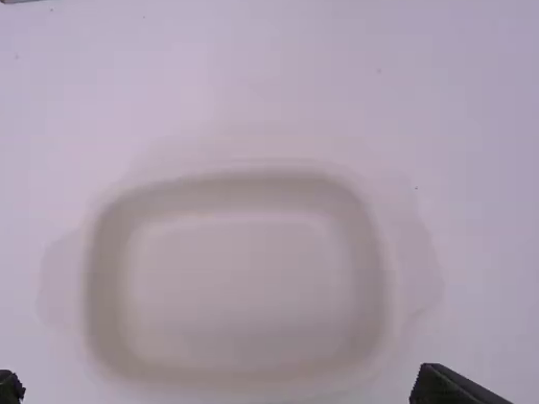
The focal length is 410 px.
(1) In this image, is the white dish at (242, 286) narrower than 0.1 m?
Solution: nope
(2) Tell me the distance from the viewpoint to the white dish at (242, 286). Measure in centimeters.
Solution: 27.7
